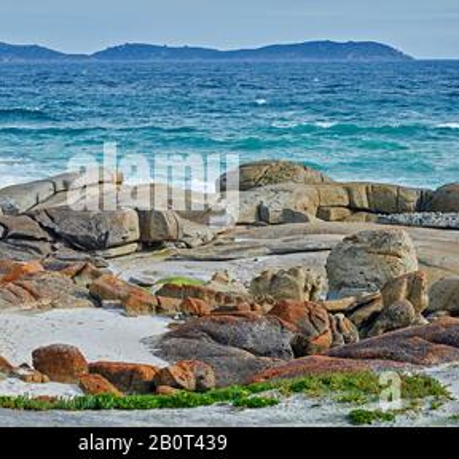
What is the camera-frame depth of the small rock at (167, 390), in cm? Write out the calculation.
Edge pixels: (155, 390), (180, 390)
Real size across the line of sight: about 35.8 cm
Size in the image = 180 - 155 = 25 px
Focal length: about 1100 px
Distance from the camera = focal length * real size / size in the image = 1100 * 35.8 / 25 = 1575.2 cm
